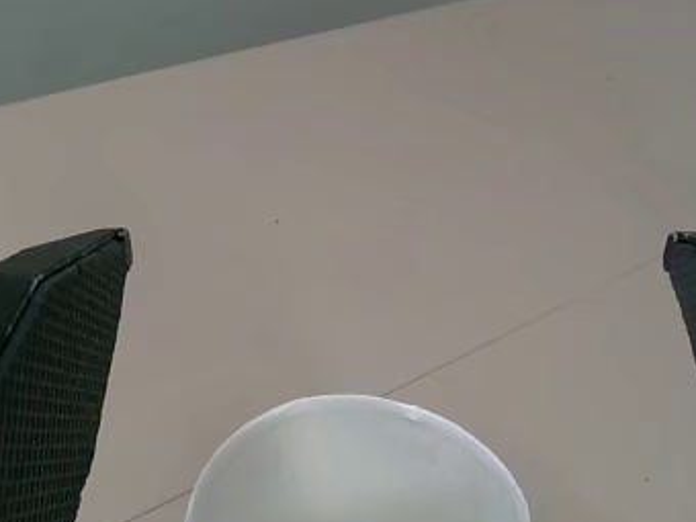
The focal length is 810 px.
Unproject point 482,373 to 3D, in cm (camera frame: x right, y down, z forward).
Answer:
(5.4, 4.5, 33.4)

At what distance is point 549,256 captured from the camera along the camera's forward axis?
0.40 m

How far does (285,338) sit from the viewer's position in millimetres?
352

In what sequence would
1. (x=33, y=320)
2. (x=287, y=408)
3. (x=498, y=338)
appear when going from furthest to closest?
(x=498, y=338), (x=287, y=408), (x=33, y=320)

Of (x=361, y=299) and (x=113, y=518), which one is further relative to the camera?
(x=361, y=299)

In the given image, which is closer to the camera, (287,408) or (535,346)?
(287,408)

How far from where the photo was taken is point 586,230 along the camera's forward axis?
418mm

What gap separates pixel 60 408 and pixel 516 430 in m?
0.25

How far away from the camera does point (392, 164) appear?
47.7cm

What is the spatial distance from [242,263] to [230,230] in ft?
0.10

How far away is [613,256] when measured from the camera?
15.64 inches

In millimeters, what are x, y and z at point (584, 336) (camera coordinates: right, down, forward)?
(101, 32, 352)

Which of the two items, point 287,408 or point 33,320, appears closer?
point 33,320

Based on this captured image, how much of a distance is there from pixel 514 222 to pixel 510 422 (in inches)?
5.56

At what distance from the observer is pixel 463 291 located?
1.242 feet

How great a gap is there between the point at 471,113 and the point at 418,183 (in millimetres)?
101

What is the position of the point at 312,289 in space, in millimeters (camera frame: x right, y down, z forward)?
(-17, 13, 381)

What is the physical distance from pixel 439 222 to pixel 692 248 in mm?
327

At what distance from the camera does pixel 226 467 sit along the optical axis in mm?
195

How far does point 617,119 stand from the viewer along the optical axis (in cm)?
52.6

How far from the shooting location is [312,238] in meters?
0.41

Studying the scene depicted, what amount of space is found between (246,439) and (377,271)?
7.87 inches

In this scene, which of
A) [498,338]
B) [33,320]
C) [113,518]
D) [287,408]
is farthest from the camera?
[498,338]
